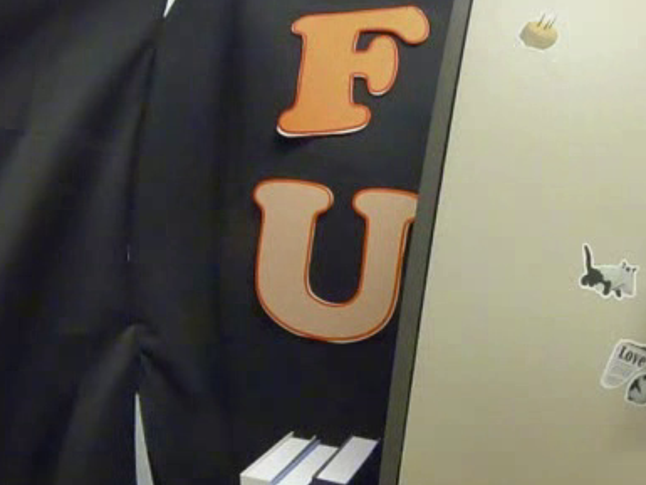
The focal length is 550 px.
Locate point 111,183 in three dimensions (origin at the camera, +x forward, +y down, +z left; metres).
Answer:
(0.992, -0.133, 0.419)

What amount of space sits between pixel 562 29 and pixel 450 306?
0.312m

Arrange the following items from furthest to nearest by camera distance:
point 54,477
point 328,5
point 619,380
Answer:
point 328,5, point 54,477, point 619,380

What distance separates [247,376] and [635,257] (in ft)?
2.792

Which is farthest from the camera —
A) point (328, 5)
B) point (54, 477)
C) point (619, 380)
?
point (328, 5)

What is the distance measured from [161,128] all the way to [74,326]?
0.477 metres

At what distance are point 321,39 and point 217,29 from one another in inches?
9.86

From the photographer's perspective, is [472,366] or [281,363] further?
[281,363]

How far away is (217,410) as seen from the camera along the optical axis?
1.101 metres

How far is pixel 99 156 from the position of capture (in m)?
0.954

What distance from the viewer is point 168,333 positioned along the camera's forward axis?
3.519 feet

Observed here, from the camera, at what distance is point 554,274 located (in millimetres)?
418

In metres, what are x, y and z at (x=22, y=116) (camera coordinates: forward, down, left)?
(0.750, -0.231, 0.497)

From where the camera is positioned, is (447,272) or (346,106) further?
(346,106)

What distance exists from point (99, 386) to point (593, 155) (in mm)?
949

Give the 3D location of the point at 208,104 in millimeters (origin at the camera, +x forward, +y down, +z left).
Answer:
(1093, -327, 252)

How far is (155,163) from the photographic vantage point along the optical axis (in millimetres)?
1073

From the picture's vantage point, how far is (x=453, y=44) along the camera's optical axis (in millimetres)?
454

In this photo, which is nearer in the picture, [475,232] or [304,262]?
[475,232]

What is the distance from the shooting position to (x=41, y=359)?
32.23 inches

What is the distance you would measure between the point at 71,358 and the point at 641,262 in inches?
36.04

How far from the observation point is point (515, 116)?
17.15 inches

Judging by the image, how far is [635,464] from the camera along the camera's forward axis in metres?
0.386
